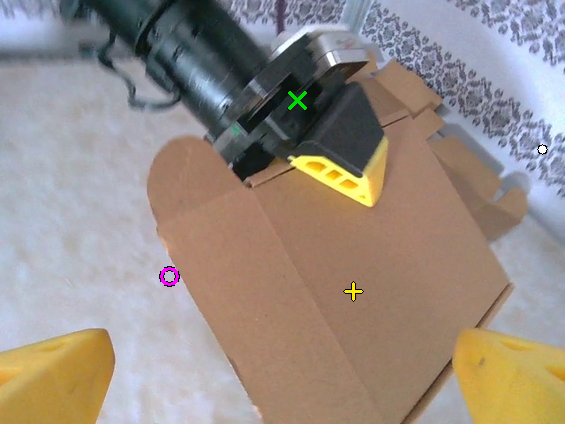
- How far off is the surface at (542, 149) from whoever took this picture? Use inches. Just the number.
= 21.2
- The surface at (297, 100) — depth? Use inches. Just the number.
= 7.0
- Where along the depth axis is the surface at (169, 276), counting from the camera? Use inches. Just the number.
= 13.0
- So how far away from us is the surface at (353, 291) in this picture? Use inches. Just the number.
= 7.2
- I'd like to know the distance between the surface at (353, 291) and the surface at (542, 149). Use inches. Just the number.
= 21.0
